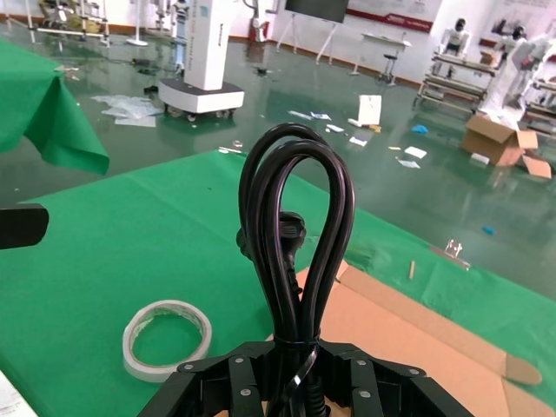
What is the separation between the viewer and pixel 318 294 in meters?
0.132

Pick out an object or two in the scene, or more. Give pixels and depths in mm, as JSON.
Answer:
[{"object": "box", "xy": [400, 348], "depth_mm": 411}]

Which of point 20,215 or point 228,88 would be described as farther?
point 228,88

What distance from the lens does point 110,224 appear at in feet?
1.678

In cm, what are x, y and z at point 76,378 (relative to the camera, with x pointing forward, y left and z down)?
(31.5, 19.0, 15.7)

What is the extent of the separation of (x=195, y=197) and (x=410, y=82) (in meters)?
7.431

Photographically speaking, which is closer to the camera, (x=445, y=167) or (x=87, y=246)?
(x=87, y=246)

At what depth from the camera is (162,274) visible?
0.449m

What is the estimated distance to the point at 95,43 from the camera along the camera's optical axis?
4.744 m

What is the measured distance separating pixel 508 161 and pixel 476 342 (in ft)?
12.922

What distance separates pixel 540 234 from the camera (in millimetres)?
2641

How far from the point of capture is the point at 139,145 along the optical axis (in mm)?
2437

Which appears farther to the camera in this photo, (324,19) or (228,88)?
(324,19)

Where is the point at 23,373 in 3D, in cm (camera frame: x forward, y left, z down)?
(30.9, 23.6, 15.0)

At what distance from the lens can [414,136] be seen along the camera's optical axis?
4.126 metres

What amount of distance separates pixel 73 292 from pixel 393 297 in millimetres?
421

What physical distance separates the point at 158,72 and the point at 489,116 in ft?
12.779

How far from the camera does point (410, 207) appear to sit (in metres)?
2.543
